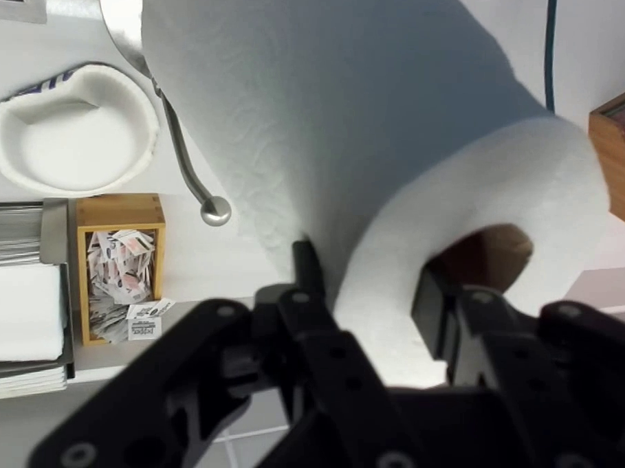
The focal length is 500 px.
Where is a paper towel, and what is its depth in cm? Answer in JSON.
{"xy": [382, 146], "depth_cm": 12.8}
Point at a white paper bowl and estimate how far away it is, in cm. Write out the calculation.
Pixel: (73, 128)
Endpoints: (49, 79), (99, 193)
Size in pixels = √((99 − 49)² + (193 − 79)²) = 124 px
Physical size ≈ 11.7 cm
Distance = focal length × physical size ÷ size in pixels = 500 × 11.7 ÷ 124 = 47.2 cm
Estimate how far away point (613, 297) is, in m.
0.92
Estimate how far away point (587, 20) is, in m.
0.62
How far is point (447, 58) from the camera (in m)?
0.13
